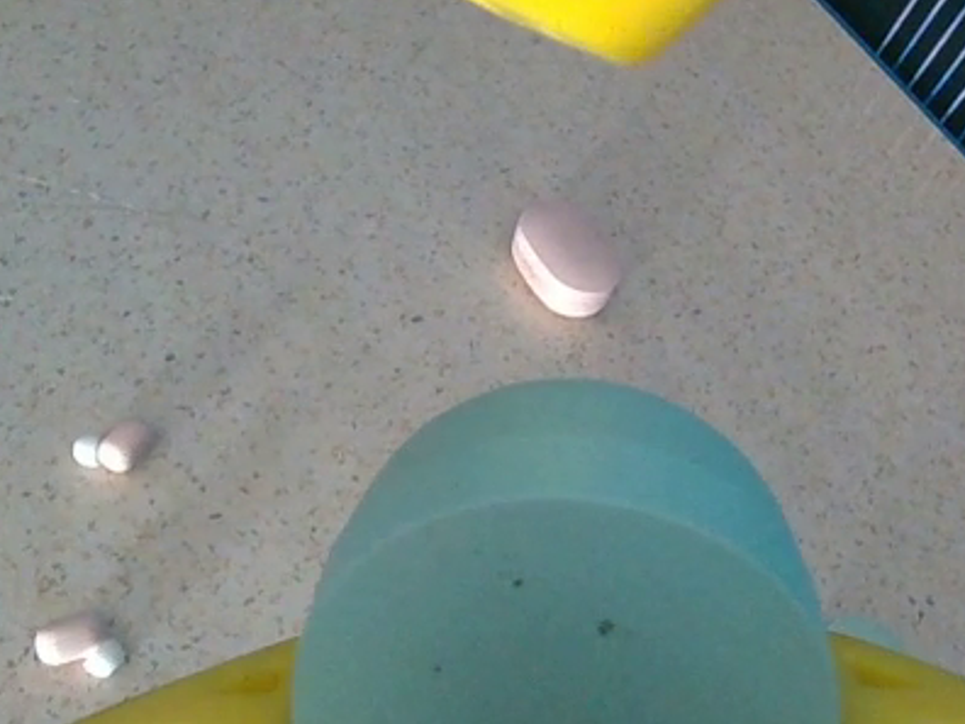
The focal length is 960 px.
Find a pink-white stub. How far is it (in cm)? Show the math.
Location: (566, 262)
Endpoints: (526, 210), (602, 306)
Apparent span = √((602 - 526)² + (306 - 210)²) = 122 px
Actual span ≈ 5.9 cm
Depth = focal length · actual span / apparent span = 960 · 5.9 / 122 = 46.4 cm
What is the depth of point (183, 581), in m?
0.334
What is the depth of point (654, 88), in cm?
58.0
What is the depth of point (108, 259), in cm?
40.4
